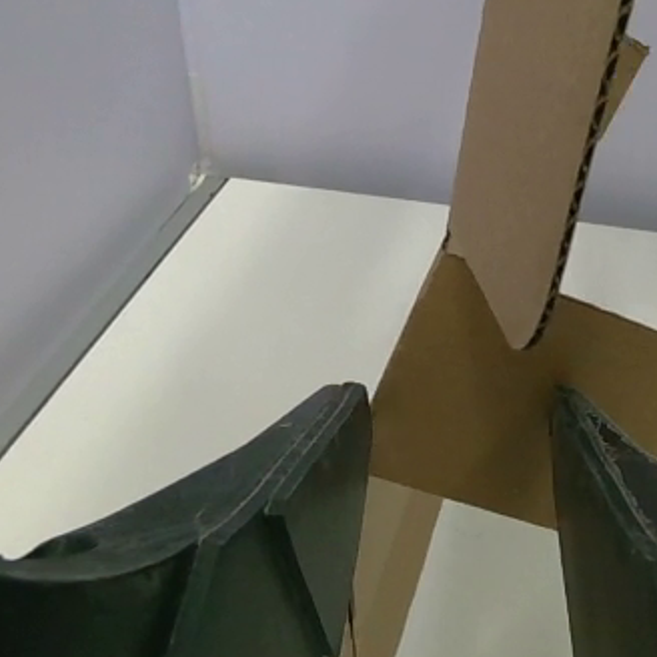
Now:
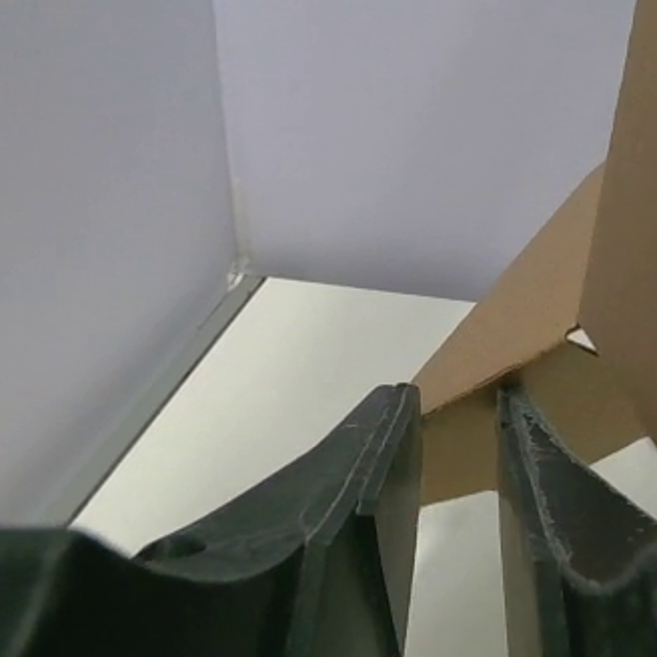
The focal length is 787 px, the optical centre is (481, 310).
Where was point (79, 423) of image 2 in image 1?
[35, 324]
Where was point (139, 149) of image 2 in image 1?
[85, 39]
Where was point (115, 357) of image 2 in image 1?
[70, 258]
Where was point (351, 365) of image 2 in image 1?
[315, 267]
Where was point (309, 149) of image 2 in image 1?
[268, 43]
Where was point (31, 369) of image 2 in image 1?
out of view
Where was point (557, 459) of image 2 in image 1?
on the gripper
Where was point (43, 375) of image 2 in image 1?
out of view
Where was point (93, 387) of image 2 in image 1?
[48, 288]
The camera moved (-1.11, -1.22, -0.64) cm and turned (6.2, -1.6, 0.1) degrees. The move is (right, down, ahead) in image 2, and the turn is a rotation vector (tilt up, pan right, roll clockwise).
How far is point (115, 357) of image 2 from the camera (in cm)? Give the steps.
Match in image 1: (70, 258)
Lens distortion: small
Corrected for the turn = (70, 258) rotated by (-6.2, 1.6, -0.1) degrees = (98, 344)
Parallax in x = 98 - 115 = -17 px
Pixels from centre = 98 - 481 = -383 px
Depth = (focal length * move right - pixels from centre * move ahead) / parallax = (787 * (-1.11) - (-383) * (-0.64)) / (-17) = (-873.57 - 245.12) / (-17) = -1118.69 / (-17) = 65.8 cm
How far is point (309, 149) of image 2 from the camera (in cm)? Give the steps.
Match in image 1: (268, 43)
Lens distortion: small
Corrected for the turn = (268, 43) rotated by (-6.2, 1.6, -0.1) degrees = (297, 137)
Parallax in x = 297 - 309 = -12 px
Pixels from centre = 297 - 481 = -184 px
Depth = (focal length * move right - pixels from centre * move ahead) / parallax = (787 * (-1.11) - (-184) * (-0.64)) / (-12) = (-873.57 - 117.76) / (-12) = -991.33 / (-12) = 82.6 cm
